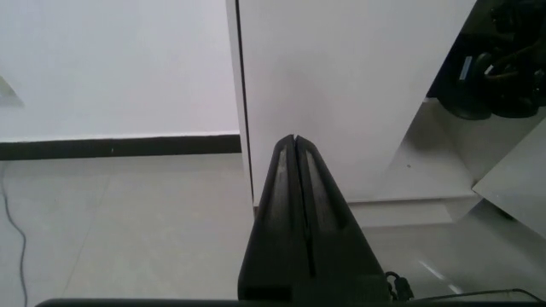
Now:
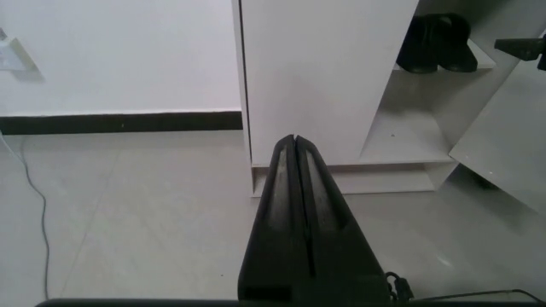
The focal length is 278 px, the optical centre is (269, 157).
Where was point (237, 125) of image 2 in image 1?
[237, 149]
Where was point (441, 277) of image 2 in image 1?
out of view
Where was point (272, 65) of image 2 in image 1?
[276, 106]
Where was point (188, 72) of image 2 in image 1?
[182, 95]
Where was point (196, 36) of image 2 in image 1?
[190, 57]
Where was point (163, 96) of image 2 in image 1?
[155, 120]
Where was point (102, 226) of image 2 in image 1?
[87, 268]
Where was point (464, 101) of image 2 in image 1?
[494, 132]
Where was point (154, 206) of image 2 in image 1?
[145, 244]
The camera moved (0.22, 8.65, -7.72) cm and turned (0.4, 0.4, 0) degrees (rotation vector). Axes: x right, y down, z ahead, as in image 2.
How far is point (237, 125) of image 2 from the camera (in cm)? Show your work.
Match in image 1: (237, 149)
Lens distortion: small
Corrected for the turn = (237, 149) rotated by (-0.4, -0.4, 0) degrees = (235, 151)
Shift in y = 151 - 125 = 26 px
Pixels from centre = 151 - 157 = -6 px
Depth = (focal length * move down - pixels from centre * move ahead) / shift = (278 * 8.65 - (-6) * (-7.72)) / 26 = (2404.7 - 46.32) / 26 = 2358.38 / 26 = 90.7 cm
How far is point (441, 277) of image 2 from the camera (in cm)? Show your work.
Match in image 1: out of view, so can't triangulate
Depth by eye ≈ 66.6 cm
